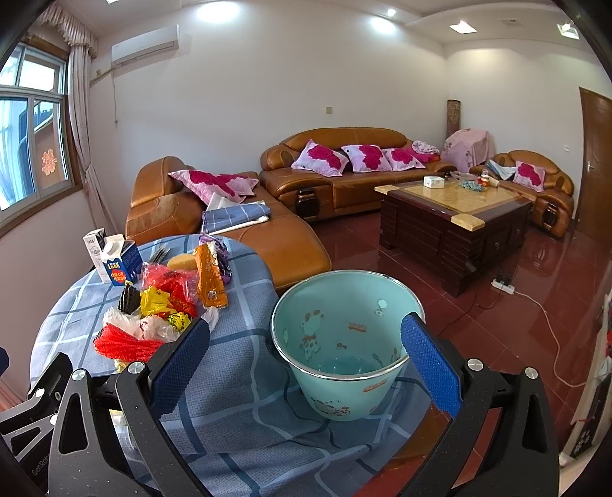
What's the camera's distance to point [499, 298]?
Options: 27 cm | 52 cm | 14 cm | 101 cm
101 cm
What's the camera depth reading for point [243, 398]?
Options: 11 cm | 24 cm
24 cm
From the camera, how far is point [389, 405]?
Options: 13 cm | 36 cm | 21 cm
36 cm
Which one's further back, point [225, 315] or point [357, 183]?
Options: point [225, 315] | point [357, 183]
point [357, 183]
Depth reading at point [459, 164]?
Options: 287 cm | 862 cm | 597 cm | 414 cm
287 cm
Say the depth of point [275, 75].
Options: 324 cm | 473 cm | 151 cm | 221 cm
221 cm
